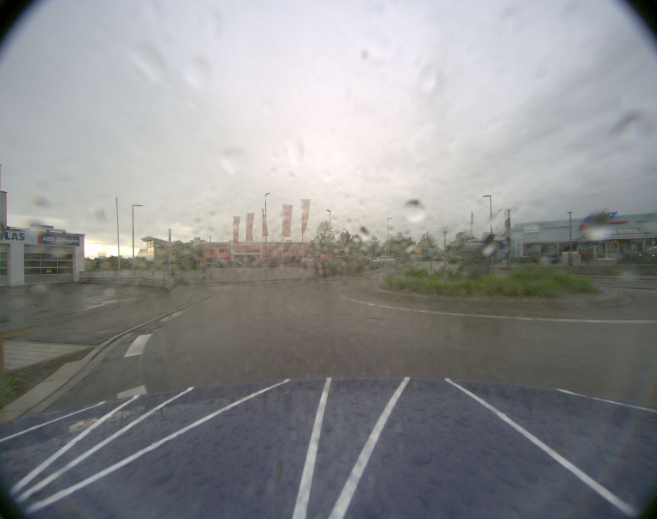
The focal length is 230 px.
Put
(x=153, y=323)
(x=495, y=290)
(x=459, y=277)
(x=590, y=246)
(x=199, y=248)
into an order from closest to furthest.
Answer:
(x=153, y=323)
(x=495, y=290)
(x=459, y=277)
(x=590, y=246)
(x=199, y=248)

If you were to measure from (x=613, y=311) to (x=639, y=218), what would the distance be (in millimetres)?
40054

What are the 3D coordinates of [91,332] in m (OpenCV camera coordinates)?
(-6.24, 1.84, 6.03)

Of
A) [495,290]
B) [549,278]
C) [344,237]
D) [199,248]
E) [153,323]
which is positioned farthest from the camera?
[344,237]

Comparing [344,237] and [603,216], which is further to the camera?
[344,237]

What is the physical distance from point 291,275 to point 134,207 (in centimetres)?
1705

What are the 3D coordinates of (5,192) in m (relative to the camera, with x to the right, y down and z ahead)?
(-39.25, -8.36, 27.91)

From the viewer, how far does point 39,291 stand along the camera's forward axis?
17.0 m

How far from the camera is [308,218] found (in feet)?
95.9

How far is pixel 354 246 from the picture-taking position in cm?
6316

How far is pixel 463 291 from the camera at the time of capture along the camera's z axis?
8.28m

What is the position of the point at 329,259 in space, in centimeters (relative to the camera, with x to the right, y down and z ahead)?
(-5, -30, 3154)

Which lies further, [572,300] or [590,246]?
[590,246]

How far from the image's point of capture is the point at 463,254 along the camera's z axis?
12.5 m

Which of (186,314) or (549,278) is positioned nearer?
(186,314)

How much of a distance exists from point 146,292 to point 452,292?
57.8ft

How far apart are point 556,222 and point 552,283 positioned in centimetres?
3728

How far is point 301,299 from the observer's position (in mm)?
11069

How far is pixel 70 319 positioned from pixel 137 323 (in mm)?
2645

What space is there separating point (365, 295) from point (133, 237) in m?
22.2

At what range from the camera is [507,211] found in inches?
986

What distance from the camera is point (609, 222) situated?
102ft

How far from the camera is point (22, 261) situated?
1928cm
